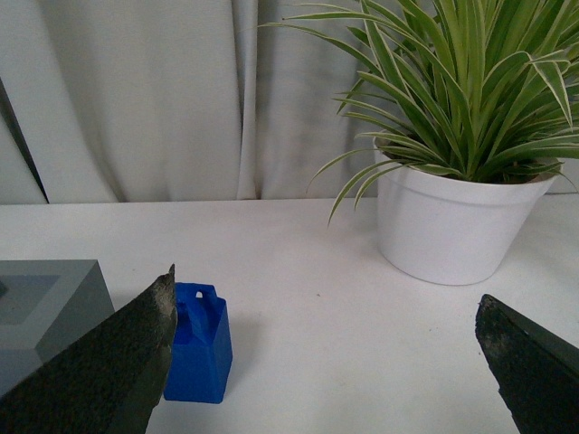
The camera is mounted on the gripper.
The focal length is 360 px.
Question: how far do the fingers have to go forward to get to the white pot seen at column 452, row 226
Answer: 8.9 inches

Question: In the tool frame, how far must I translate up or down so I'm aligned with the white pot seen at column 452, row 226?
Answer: down by 4.4 inches

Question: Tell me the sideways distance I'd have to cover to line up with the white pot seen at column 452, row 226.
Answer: right by 5.9 inches

